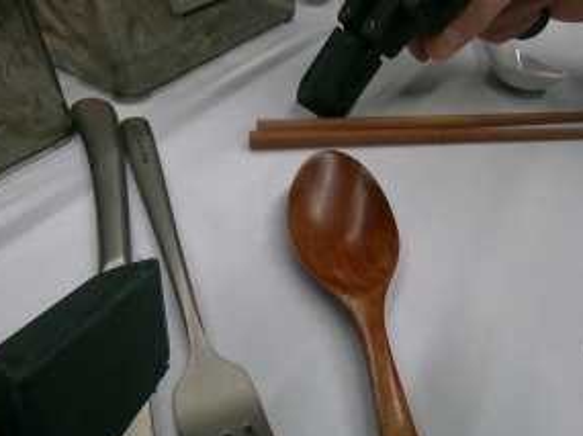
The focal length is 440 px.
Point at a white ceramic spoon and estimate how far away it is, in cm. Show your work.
Pixel: (522, 68)
Edges: (487, 46), (548, 87)
Size in the image = √((548 − 487)² + (87 − 46)²) = 73 px
True size ≈ 4.8 cm
Distance = focal length × true size ÷ size in the image = 440 × 4.8 ÷ 73 = 28.9 cm
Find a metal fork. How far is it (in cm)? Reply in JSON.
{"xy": [203, 377], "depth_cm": 13.2}
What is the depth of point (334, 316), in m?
0.15
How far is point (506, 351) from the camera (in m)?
0.15
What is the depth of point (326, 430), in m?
0.13
